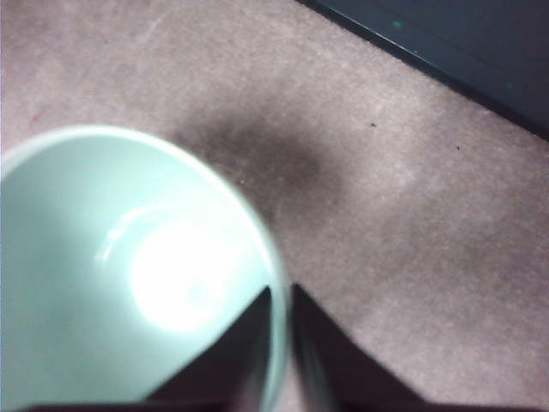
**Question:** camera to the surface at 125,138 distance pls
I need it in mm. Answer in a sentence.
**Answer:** From the viewpoint of this photo, the surface at 125,138 is 121mm away.

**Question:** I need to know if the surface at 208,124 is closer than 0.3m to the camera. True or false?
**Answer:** True

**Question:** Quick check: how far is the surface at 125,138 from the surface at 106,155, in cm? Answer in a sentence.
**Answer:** Going straight from the surface at 125,138 to the surface at 106,155 covers 1.5cm.

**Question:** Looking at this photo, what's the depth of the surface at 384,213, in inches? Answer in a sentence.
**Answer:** The z-distance from the camera to the surface at 384,213 is 6.3in.

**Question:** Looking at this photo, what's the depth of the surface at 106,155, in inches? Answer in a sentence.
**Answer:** From where the picture was taken, the surface at 106,155 is about 5.1in away.

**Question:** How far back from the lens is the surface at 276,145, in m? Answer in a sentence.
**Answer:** Measured from the camera, the surface at 276,145 is 0.168m away.

